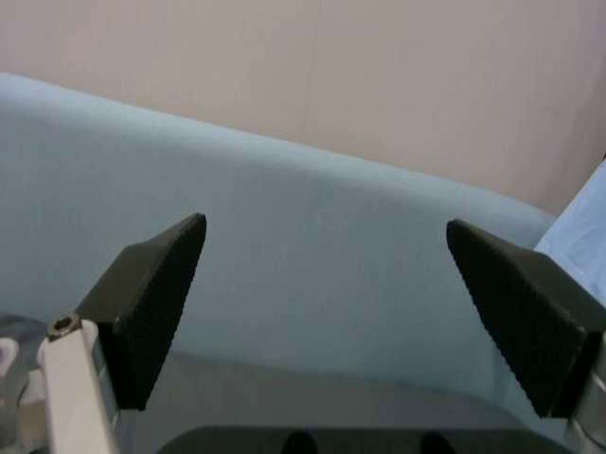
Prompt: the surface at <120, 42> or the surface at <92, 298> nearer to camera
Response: surface at <92, 298>

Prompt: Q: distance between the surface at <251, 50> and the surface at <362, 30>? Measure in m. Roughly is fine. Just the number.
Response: 0.15

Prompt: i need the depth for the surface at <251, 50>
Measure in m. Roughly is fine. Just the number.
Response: 0.42

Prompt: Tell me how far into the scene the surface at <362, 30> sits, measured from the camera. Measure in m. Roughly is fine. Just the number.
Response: 0.42

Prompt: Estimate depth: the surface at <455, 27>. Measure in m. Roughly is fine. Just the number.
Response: 0.43

